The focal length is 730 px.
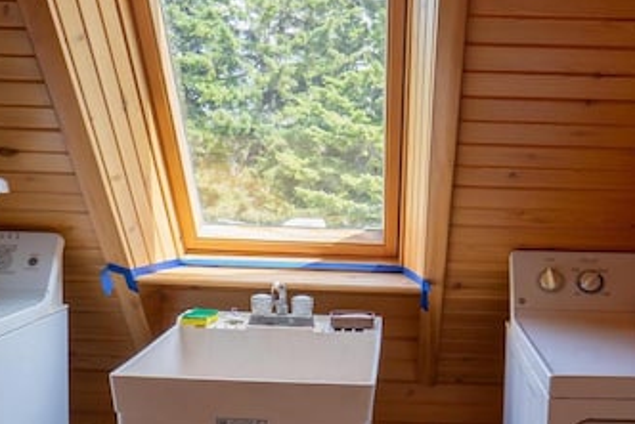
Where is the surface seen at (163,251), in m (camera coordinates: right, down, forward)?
(-0.47, 0.12, 2.32)

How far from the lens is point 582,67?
5.25 ft

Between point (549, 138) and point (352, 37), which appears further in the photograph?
point (352, 37)

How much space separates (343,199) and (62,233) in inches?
32.8

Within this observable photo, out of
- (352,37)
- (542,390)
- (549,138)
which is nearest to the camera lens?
(542,390)

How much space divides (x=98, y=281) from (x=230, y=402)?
3.06 feet

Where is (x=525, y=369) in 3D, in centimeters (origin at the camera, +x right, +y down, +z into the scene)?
(49, 38, 168)

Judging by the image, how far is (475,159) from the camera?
181 centimetres

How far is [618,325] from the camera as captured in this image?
1794 mm

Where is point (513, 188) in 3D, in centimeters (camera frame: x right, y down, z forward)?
(51, -6, 186)

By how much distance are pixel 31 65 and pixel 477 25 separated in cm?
103

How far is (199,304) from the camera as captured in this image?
2.36 meters

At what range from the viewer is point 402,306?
2252mm

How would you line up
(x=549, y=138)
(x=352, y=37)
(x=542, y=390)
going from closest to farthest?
(x=542, y=390)
(x=549, y=138)
(x=352, y=37)

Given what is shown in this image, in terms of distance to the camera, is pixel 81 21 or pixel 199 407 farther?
pixel 81 21

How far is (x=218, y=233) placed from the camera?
8.05 ft

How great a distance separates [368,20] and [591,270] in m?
0.93

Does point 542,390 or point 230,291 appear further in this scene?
point 230,291

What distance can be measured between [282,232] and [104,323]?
62 cm

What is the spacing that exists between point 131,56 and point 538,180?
115cm

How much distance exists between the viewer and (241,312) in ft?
7.15

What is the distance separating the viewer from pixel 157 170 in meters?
2.27

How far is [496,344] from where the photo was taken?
2.21 m
